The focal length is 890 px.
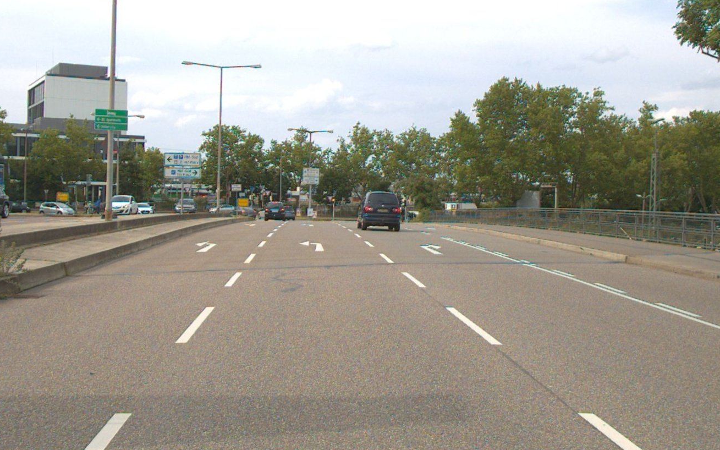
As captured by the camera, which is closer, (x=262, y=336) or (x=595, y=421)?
(x=595, y=421)

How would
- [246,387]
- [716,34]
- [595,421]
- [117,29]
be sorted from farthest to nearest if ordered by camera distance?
[117,29] > [716,34] > [246,387] > [595,421]

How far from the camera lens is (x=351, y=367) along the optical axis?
26.8 feet

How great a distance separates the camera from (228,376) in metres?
7.70

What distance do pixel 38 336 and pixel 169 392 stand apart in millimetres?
3391

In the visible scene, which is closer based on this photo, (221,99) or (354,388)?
(354,388)

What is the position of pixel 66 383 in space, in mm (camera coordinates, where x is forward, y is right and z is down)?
(7271, -2411, 1241)

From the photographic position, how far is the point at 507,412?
651 centimetres

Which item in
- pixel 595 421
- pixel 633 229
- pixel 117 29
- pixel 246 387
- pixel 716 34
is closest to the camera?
pixel 595 421

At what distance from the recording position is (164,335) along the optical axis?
9809 mm

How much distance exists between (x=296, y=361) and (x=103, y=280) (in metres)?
8.63

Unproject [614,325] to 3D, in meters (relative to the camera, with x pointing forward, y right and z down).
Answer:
(11.30, 3.20, 1.20)

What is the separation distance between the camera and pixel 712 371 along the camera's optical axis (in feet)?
27.6

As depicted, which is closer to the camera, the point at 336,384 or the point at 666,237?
the point at 336,384

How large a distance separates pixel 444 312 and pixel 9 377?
5.98 meters

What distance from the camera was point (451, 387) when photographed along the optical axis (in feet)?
24.1

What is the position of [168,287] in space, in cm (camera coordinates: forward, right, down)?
(1481, -321, 100)

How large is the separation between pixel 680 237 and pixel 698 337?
19408mm

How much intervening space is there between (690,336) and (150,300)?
24.1 feet

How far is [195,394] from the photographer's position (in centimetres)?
694

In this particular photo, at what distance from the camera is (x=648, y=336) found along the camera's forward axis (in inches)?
410

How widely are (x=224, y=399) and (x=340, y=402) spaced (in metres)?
0.89

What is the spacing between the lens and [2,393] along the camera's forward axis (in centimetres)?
690
